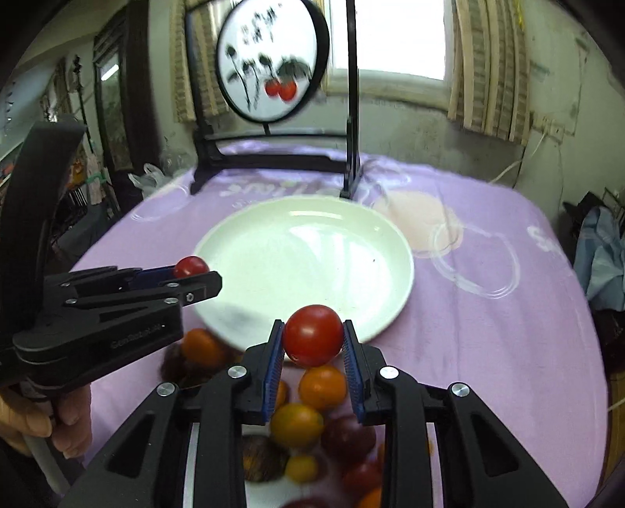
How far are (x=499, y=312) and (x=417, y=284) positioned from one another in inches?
4.33

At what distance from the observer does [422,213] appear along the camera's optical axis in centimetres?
34.8

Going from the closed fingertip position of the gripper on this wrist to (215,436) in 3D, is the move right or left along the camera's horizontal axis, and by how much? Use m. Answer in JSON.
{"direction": "left", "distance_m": 0.025}

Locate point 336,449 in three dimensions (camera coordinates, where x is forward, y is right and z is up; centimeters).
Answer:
(13.1, 1.6, -12.6)

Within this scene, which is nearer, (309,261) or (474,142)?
(309,261)

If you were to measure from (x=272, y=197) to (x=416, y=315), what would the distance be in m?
0.307

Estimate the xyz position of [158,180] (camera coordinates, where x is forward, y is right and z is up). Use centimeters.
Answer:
(95.8, -76.8, 42.3)

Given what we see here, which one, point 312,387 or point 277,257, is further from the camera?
point 277,257

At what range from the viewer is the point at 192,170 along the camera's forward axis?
1.808ft

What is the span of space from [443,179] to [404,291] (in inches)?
13.44

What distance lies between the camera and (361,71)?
0.742 meters

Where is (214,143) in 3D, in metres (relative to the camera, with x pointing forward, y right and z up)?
(0.484, -0.236, 0.292)

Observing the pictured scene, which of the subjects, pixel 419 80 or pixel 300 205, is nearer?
pixel 300 205

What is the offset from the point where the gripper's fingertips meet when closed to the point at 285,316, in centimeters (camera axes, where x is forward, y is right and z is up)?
(10.7, -3.0, -1.4)

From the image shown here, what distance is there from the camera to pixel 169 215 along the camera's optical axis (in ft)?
1.315

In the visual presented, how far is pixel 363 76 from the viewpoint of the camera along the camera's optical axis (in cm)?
75.0

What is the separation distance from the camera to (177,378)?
0.564 ft

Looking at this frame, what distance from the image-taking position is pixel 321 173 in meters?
0.471

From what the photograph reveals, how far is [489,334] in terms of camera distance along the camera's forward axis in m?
0.200

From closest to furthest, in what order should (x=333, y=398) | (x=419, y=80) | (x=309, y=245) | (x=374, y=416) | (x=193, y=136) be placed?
(x=374, y=416) → (x=333, y=398) → (x=309, y=245) → (x=193, y=136) → (x=419, y=80)

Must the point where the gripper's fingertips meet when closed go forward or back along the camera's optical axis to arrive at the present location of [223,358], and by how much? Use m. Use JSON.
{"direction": "forward", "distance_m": 0.059}

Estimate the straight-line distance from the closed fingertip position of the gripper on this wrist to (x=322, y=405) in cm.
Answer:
7.6

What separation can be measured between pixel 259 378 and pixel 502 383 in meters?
0.232

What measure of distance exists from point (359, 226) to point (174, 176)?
128.8cm

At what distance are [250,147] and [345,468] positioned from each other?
695 millimetres

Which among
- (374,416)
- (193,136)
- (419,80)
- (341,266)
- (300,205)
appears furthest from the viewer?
(419,80)

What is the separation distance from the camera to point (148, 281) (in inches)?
5.58
